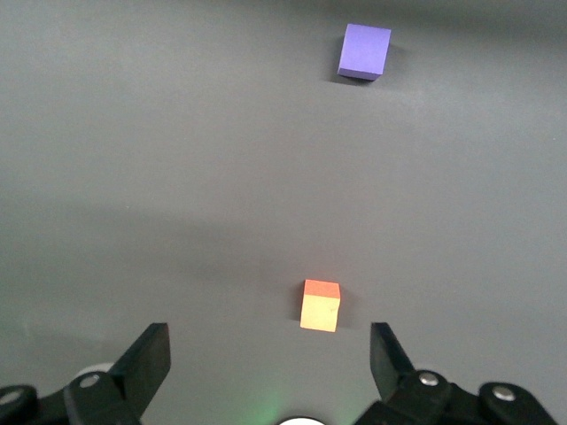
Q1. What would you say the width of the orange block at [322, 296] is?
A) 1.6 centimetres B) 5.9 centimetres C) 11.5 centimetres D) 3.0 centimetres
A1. B

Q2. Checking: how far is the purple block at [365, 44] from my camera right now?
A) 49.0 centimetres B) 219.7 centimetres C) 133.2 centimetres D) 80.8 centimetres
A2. A

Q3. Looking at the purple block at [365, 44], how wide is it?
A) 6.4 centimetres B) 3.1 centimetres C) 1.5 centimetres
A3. A

